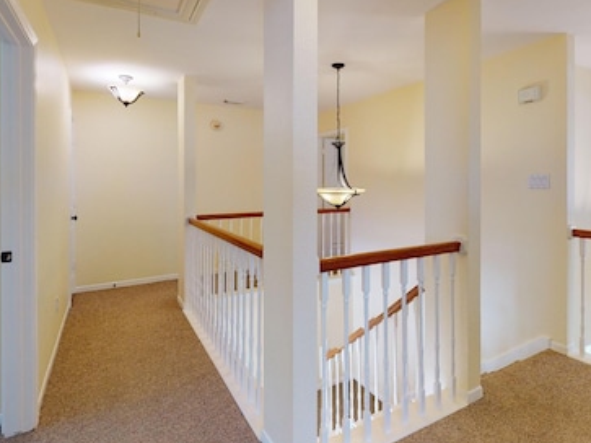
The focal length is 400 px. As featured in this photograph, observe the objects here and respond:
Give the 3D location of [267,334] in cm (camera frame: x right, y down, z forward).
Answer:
(-10, 51, 188)

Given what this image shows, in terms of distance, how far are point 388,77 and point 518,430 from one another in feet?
11.0

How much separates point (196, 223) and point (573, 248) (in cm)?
315

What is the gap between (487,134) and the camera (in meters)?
3.35

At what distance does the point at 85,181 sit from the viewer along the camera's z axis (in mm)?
5204

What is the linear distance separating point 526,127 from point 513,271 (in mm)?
1199

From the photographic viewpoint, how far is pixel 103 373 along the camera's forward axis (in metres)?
2.85

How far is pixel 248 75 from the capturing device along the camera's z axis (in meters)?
4.05

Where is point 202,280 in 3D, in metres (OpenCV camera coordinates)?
(-0.74, 0.51, 3.65)

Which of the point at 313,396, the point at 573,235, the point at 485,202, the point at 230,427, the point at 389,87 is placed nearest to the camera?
the point at 313,396

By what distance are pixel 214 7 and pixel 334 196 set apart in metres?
1.92

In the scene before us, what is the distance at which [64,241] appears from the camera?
403cm

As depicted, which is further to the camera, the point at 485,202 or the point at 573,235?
the point at 485,202

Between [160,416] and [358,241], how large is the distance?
3.60 meters

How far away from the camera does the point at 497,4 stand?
2.29 meters

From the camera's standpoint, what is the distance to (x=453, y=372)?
214 cm

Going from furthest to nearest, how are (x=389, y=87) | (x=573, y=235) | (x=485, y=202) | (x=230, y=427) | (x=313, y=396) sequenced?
(x=389, y=87)
(x=485, y=202)
(x=573, y=235)
(x=230, y=427)
(x=313, y=396)

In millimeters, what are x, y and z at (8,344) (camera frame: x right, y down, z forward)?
(-1349, 599, 2257)

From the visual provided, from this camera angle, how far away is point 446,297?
225cm

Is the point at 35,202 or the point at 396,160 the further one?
the point at 396,160

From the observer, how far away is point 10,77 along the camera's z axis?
227 centimetres

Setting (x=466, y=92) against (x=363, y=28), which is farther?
(x=363, y=28)

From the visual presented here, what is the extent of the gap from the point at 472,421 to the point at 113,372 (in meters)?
2.26
